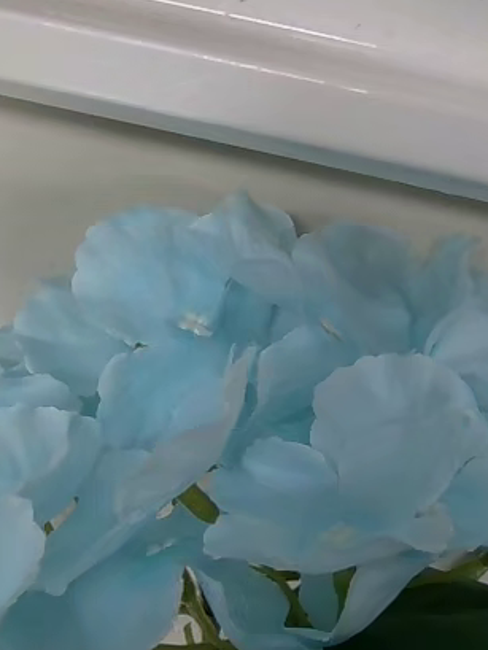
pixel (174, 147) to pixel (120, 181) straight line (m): 0.016
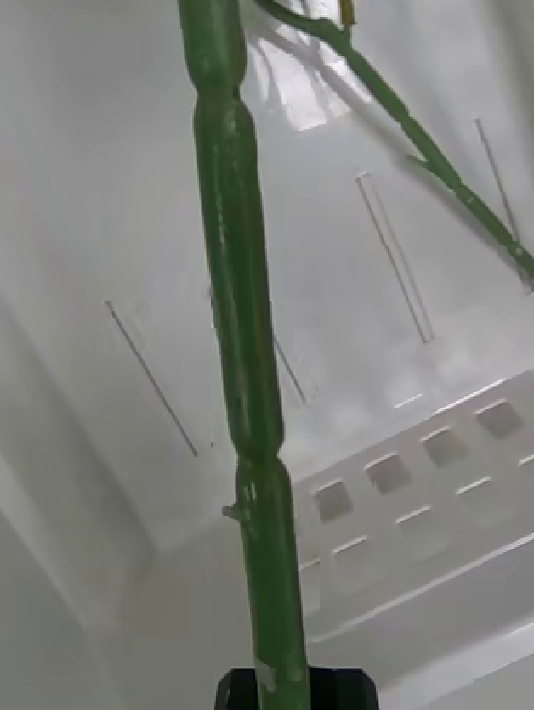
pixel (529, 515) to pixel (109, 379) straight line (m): 0.164
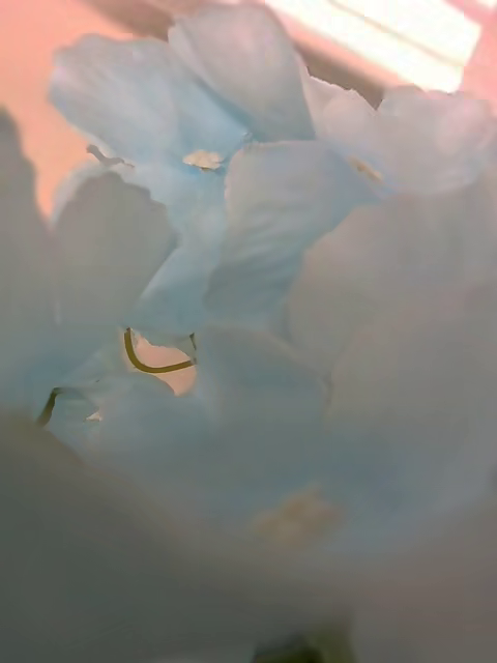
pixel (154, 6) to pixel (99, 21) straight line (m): 0.022
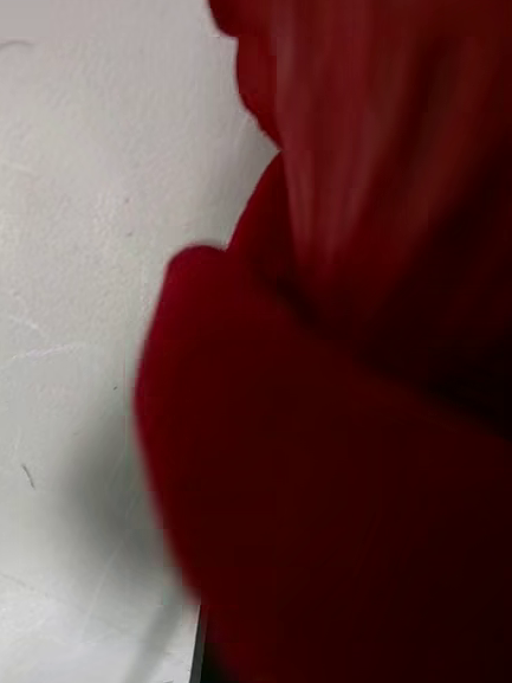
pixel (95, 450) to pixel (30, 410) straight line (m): 0.013
